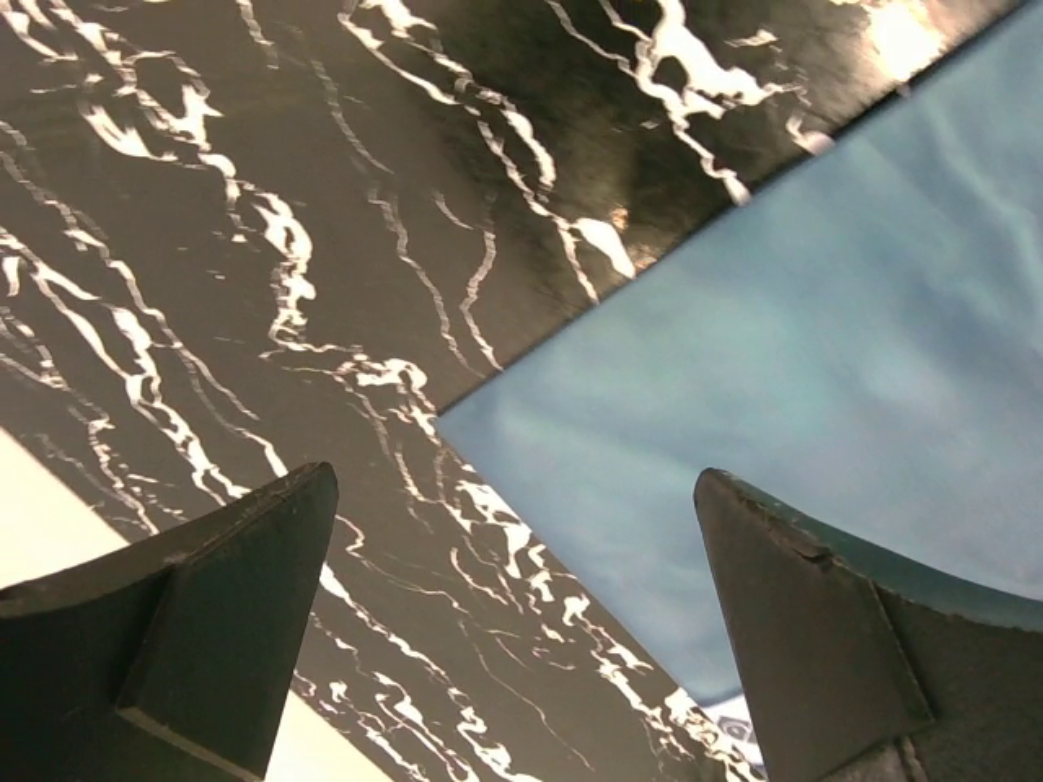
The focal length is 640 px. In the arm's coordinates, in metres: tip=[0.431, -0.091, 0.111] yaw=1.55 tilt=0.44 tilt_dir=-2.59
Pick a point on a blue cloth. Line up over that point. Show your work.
Blue cloth: pixel (835, 349)
Where the gripper would land: (584, 326)
Gap right in the image: about 0.085 m
Gap up in the image: about 0.003 m
Image right, in the arm's axes = (cos(yaw), sin(yaw)) = (cos(1.55), sin(1.55)) = (0.021, 1.000)
Image up, in the arm's axes = (-sin(yaw), cos(yaw)) = (-1.000, 0.021)
Move = gap right * image right + gap up * image up = 0.085 * (0.021, 1.000) + 0.003 * (-1.000, 0.021) = (-0.001, 0.085) m
New position = tip + move = (0.431, -0.091) + (-0.001, 0.085) = (0.430, -0.006) m
Length of the move = sqrt((-0.001)^2 + 0.085^2) = 0.085 m
Lined up already (within 0.02 m)? 0.085 >= 0.02, so no
